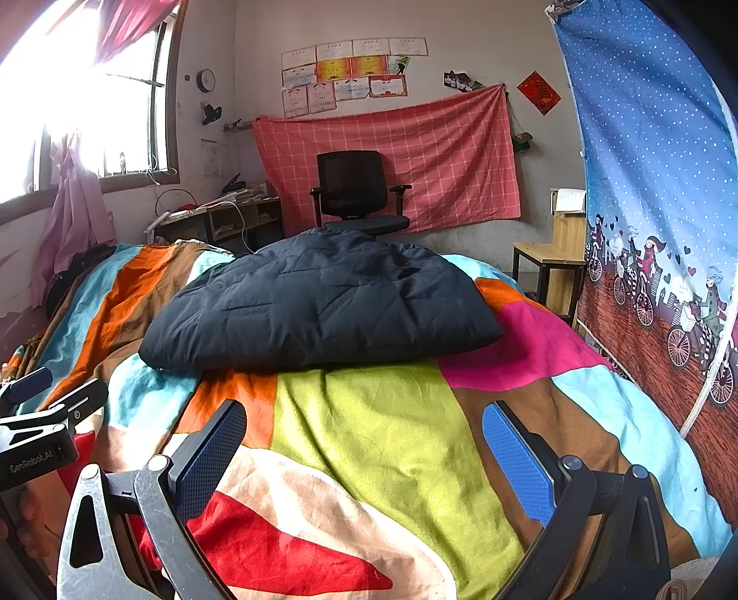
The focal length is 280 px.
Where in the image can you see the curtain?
[646,153]

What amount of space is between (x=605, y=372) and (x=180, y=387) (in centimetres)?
61.6

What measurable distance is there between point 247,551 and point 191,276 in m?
0.726

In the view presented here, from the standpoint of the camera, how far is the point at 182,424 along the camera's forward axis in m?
0.300

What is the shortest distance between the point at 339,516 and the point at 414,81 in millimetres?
2340

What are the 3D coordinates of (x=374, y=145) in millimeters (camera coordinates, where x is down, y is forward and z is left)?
(-1236, 1700, -58)

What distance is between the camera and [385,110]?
1.583 metres

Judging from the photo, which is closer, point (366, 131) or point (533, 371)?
point (533, 371)

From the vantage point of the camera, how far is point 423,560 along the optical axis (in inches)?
5.92

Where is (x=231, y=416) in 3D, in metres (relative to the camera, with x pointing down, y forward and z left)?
(0.034, 0.089, 0.048)

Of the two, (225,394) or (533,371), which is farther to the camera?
(225,394)

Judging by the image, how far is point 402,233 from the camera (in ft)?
6.569

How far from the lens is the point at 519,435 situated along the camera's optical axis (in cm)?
8.0

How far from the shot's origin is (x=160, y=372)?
392 mm

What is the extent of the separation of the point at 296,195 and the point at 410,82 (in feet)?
4.011

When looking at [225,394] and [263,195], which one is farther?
[263,195]

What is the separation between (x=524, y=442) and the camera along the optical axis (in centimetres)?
7.6

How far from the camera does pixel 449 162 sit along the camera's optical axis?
1726 millimetres
